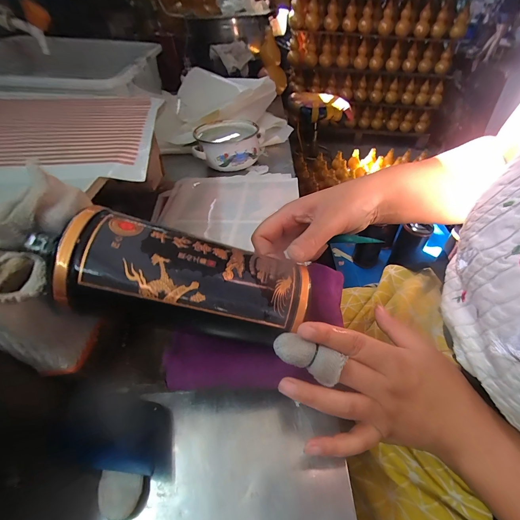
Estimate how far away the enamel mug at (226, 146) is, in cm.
58.3
